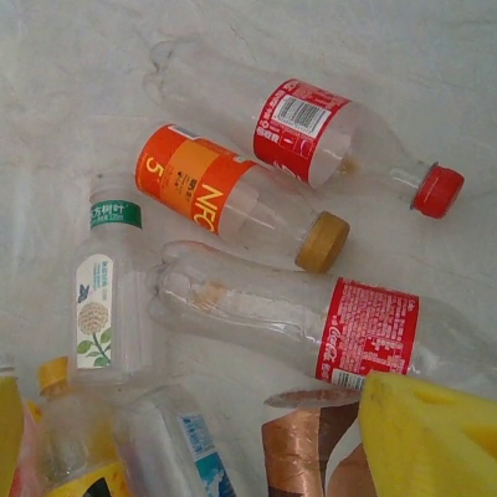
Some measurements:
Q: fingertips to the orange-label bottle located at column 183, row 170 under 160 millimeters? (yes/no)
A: no
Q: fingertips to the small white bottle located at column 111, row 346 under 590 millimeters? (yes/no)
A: yes
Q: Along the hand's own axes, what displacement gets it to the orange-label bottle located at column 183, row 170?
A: left by 2 millimeters, down by 48 millimeters and forward by 247 millimeters
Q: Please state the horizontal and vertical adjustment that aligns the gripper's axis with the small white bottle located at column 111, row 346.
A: left by 49 millimeters and down by 145 millimeters
